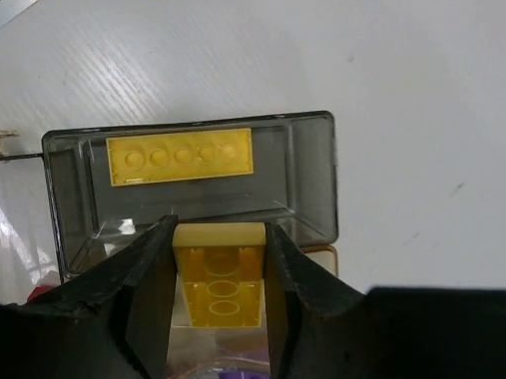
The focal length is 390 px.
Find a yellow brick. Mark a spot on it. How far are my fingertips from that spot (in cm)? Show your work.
Where the fingertips would meet: pixel (220, 230), depth ~ 14.9 cm
Yellow brick: pixel (175, 157), depth ~ 25.9 cm
Forward = object depth - fingertip depth = 25.9 - 14.9 = 11.0 cm
Right of the fingertips ~ -3.4 cm
Down from the fingertips ~ -3.6 cm
Total distance = sqrt(forward**2 + right**2 + down**2) = sqrt(11.0**2 + (-3.4)**2 + (-3.6)**2) = 12.1 cm
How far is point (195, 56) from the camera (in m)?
0.272
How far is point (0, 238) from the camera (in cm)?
26.1
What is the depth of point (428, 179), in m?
0.319
